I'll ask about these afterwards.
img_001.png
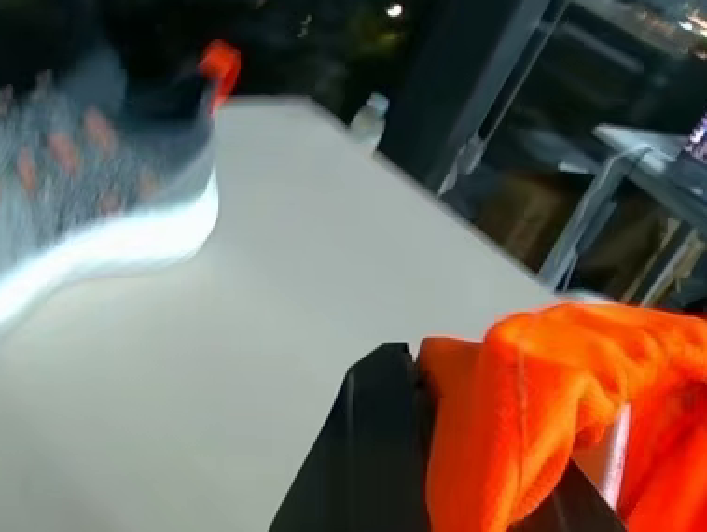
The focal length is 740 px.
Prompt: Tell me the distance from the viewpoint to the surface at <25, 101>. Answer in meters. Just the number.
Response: 0.364

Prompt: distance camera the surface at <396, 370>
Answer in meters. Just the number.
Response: 0.084

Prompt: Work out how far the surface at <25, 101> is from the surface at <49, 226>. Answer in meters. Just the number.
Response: 0.066

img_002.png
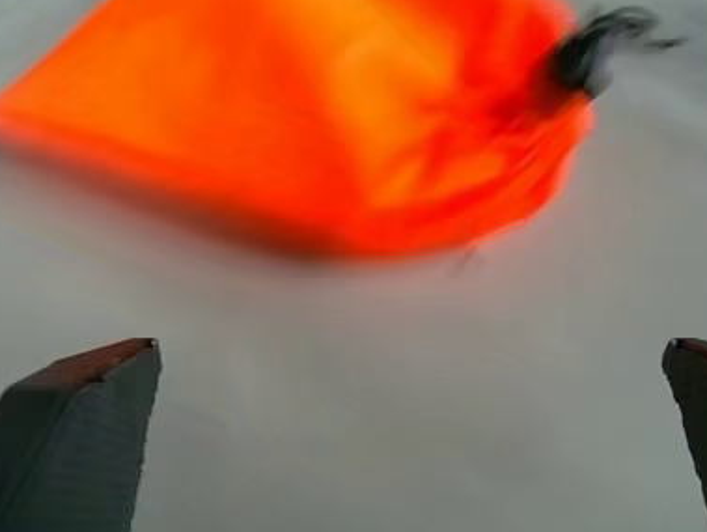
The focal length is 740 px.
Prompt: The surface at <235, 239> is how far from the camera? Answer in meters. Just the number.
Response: 0.213

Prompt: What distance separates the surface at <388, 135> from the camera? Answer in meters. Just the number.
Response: 0.235

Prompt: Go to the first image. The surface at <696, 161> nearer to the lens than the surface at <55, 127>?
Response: no

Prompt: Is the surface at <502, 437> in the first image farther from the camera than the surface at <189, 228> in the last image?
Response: no

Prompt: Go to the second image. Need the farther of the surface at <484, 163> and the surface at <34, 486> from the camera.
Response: surface at <484, 163>

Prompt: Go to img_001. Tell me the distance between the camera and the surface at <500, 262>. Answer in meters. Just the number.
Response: 0.682

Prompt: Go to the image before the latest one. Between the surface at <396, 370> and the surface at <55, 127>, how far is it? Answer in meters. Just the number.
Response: 0.319

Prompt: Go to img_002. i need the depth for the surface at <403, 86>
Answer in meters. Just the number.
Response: 0.249

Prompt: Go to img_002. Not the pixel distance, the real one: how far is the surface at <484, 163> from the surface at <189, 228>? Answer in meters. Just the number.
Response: 0.096

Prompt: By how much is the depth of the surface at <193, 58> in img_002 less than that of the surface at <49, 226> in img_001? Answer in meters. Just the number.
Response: 0.106

